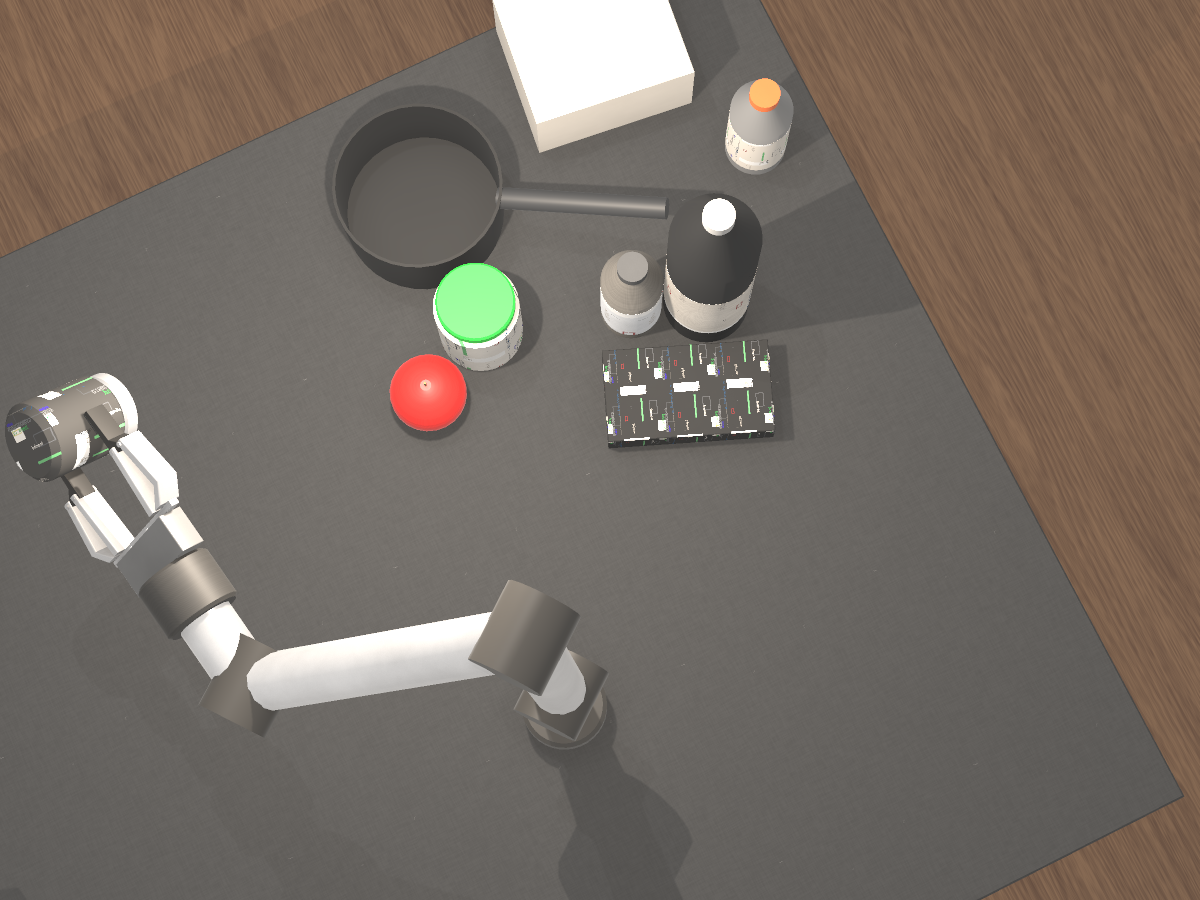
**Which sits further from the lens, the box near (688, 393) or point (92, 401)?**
The box near (688, 393).

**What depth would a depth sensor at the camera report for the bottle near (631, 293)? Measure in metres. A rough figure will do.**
2.3 m.

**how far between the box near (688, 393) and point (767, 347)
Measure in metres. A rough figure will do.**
0.1 m.

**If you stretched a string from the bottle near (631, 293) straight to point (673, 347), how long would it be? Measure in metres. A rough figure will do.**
0.1 m.

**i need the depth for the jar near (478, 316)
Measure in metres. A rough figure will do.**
2.3 m.

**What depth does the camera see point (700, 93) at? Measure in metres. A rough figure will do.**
2.5 m.

